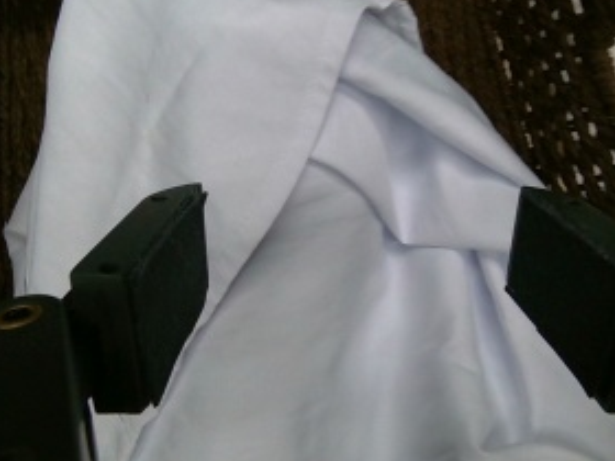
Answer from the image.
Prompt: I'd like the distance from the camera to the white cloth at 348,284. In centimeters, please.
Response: 17.3

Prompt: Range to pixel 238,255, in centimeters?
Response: 15.1

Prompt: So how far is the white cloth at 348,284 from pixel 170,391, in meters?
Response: 0.069

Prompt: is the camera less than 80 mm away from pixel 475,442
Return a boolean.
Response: False

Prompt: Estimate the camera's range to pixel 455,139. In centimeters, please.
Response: 17.6

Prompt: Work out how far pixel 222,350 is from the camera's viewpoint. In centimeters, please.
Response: 15.4

